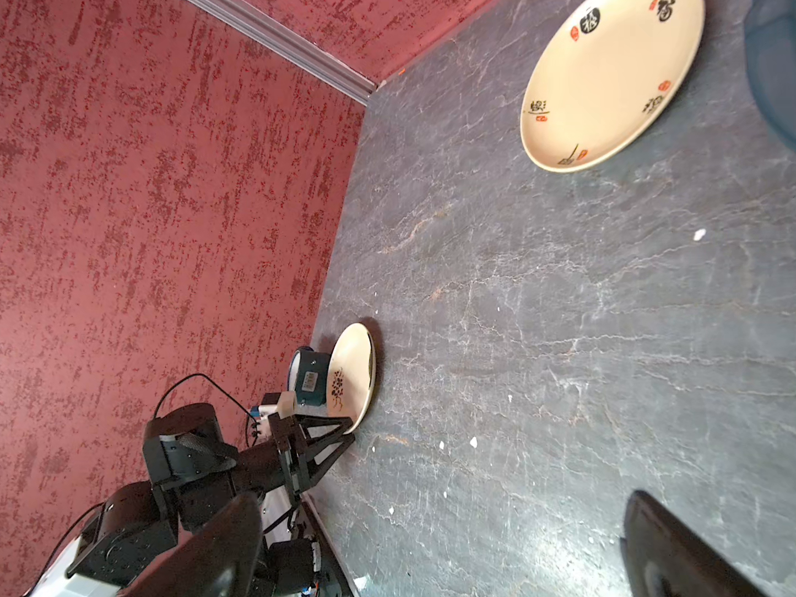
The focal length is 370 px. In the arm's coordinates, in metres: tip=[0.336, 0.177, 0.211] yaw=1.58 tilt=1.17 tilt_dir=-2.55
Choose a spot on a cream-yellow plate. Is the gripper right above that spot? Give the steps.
Cream-yellow plate: pixel (612, 68)
Spot straight below the gripper: (710, 495)
Gap right in the image ≈ 0.015 m, after correcting for the viewing angle (in raw pixels, the point is left of the landing spot)
Gap up in the image ≈ 0.301 m
Image right, in the arm's axes = (cos(yaw), sin(yaw)) = (cos(1.58), sin(1.58)) = (-0.009, 1.000)
Image up, in the arm's axes = (-sin(yaw), cos(yaw)) = (-1.000, -0.009)
Move = gap right × image right + gap up × image up = 0.015 × (-0.009, 1.000) + 0.301 × (-1.000, -0.009) = (-0.301, 0.012) m
Target = tip + move = (0.336, 0.177) + (-0.301, 0.012) = (0.035, 0.189) m
Distance to move = √((-0.301)² + 0.012²) = 0.301 m
Lined up (within 0.02 m)? 0.301 ≥ 0.02, so no
